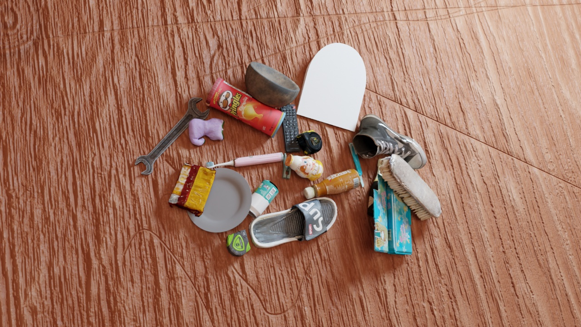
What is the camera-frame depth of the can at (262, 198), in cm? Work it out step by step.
Edge pixels: (273, 183), (249, 213)
True size across the view ≈ 10.7 cm
Apparent size = √((273 − 249)² + (213 − 183)²) = 38 px
Focal length ≈ 420 px
Depth = focal length × true size ÷ apparent size = 420 × 10.7 ÷ 38 = 118.3 cm
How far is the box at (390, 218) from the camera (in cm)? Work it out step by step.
Edge pixels: (378, 173), (381, 252)
True size across the view ≈ 22.9 cm
Apparent size = √((381 − 378)² + (252 − 173)²) = 79 px
Depth = focal length × true size ÷ apparent size = 420 × 22.9 ÷ 79 = 121.7 cm
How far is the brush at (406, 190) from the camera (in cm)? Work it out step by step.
Edge pixels: (383, 158), (438, 216)
True size across the view ≈ 23.5 cm
Apparent size = √((438 − 383)² + (216 − 158)²) = 80 px
Depth = focal length × true size ÷ apparent size = 420 × 23.5 ÷ 80 = 123.4 cm
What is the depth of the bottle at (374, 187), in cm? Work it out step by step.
Edge pixels: (378, 160), (368, 215)
True size across the view ≈ 16.8 cm
Apparent size = √((378 − 368)² + (215 − 160)²) = 56 px
Depth = focal length × true size ÷ apparent size = 420 × 16.8 ÷ 56 = 126.0 cm
